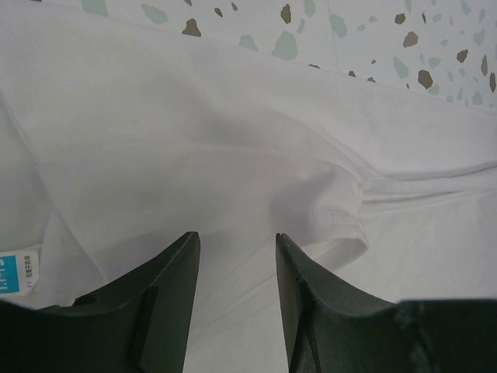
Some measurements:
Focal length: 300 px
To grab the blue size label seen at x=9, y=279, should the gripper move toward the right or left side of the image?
Left.
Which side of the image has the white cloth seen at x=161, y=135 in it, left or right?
Left.
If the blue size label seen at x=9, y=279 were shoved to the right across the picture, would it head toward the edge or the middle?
The middle.
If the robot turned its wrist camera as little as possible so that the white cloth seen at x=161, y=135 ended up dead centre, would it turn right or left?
Left.
